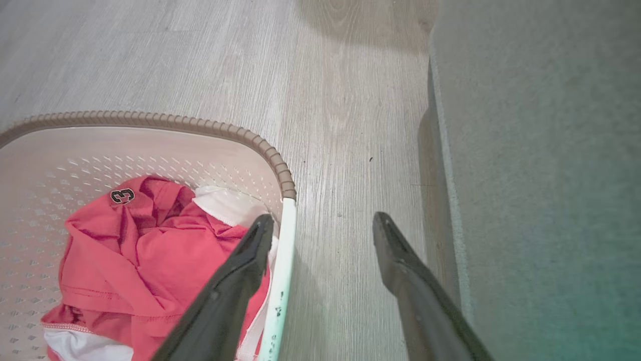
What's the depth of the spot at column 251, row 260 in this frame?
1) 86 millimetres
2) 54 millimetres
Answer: 1) 86 millimetres
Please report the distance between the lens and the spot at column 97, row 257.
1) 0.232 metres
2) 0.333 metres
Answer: 1) 0.232 metres
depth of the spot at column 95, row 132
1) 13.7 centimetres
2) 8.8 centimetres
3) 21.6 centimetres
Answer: 3) 21.6 centimetres
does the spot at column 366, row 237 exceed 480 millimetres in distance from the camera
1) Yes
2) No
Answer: 2) No
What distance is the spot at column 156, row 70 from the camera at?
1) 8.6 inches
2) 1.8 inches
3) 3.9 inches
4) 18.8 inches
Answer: 4) 18.8 inches
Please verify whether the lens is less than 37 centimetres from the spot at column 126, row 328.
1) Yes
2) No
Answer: 1) Yes
